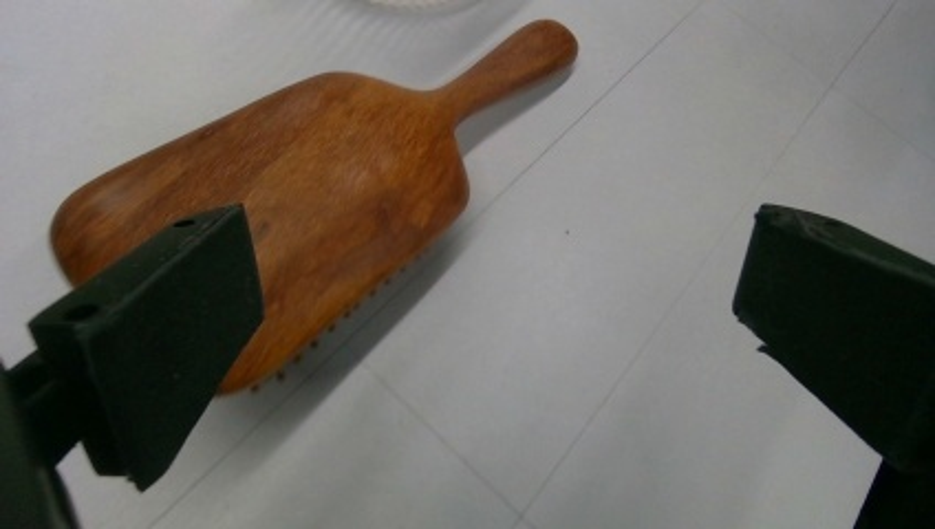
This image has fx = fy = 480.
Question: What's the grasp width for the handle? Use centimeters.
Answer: ~2.2 cm.

